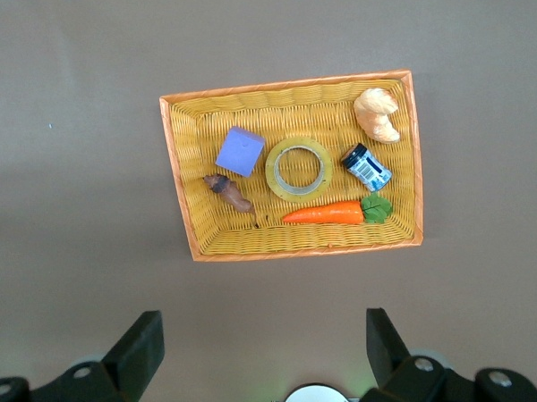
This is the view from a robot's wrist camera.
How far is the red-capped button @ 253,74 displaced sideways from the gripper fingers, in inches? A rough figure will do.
no red-capped button in this image

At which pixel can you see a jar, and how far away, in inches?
366,167, 22 in

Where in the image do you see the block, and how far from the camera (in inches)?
240,150, 22 in

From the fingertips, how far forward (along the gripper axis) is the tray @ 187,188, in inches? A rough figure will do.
approximately 16 in

